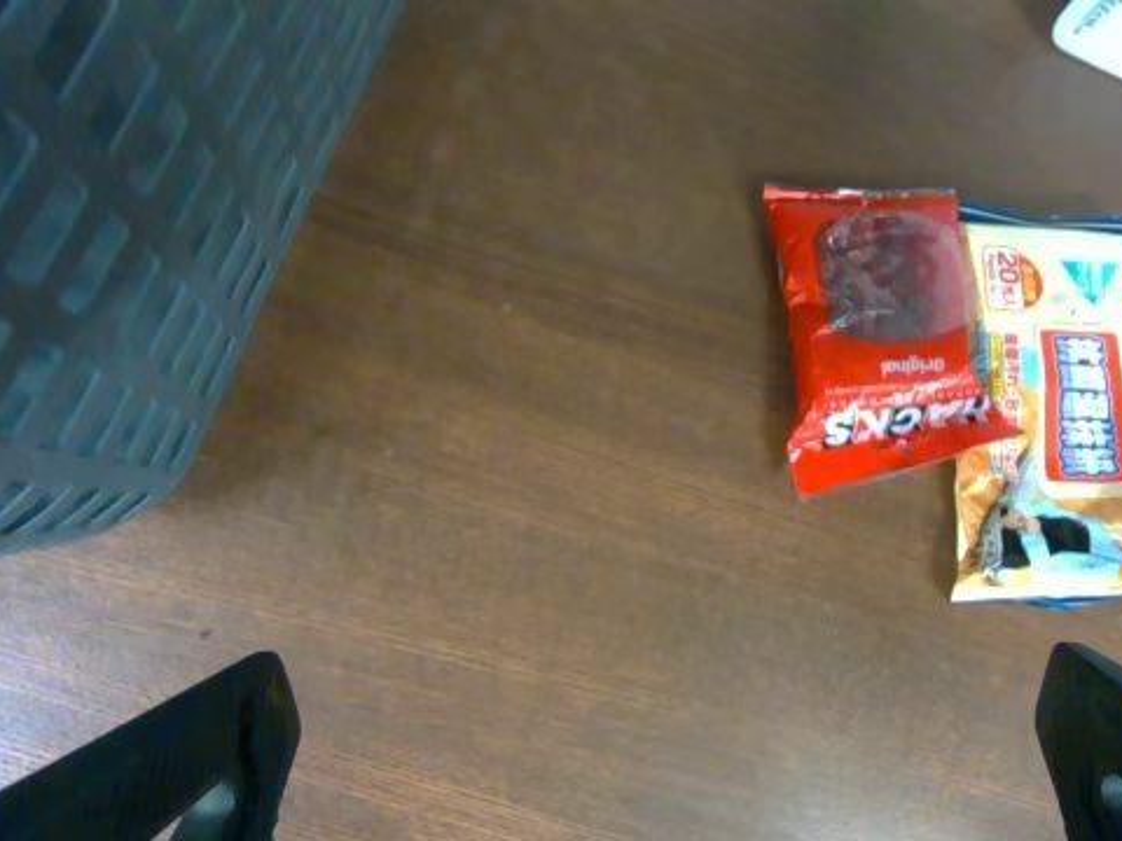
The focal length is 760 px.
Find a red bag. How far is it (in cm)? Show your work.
Location: (891, 395)
Opposite edges: (836, 189), (909, 465)
Apparent span = sqrt((909 - 836)**2 + (465 - 189)**2) = 285 px
Real span ~ 15.3 cm
Distance from the camera = focal length * real span / apparent span = 760 * 15.3 / 285 = 40.8 cm
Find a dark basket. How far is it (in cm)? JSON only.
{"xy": [134, 117], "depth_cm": 18.6}
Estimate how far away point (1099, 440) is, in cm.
39.3
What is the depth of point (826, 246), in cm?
39.7
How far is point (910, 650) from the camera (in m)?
0.389
